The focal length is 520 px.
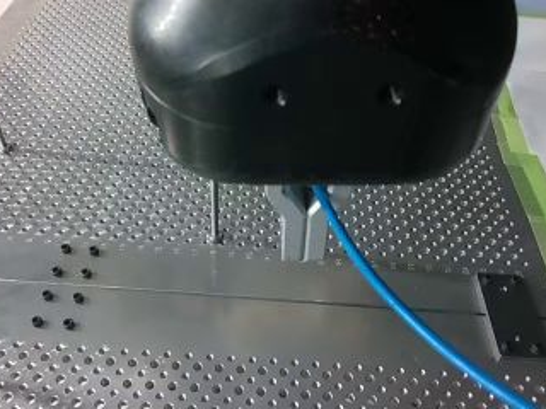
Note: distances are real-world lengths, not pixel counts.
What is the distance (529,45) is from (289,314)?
2.415 ft

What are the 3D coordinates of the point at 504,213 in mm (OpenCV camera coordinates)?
(284, 12, 648)

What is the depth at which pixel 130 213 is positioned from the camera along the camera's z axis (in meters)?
0.60

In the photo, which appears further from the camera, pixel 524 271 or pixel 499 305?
pixel 524 271

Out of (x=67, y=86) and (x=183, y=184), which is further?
(x=67, y=86)

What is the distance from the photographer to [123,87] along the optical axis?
766 millimetres

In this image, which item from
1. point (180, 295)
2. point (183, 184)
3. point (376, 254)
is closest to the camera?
point (180, 295)

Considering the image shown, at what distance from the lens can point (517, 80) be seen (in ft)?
2.85

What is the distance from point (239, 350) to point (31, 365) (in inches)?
7.53

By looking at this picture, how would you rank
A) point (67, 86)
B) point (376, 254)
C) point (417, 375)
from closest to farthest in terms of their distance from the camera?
point (417, 375)
point (376, 254)
point (67, 86)

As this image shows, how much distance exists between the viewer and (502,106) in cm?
80.9

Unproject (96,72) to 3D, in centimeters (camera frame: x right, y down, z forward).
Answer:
(-26.7, -20.0, 78.7)

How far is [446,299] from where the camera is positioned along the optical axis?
1.818ft

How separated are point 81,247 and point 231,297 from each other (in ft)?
0.57

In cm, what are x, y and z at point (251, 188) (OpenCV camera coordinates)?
(-2.7, -2.0, 64.4)

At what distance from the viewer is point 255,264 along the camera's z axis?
22.21 inches

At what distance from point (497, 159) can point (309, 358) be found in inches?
16.16

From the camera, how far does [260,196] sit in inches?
24.96

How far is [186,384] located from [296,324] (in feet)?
0.40

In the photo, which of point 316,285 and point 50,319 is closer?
point 50,319

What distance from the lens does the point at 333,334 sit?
514mm

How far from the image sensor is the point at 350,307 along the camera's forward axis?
0.54 m

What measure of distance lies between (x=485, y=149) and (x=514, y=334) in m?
0.30
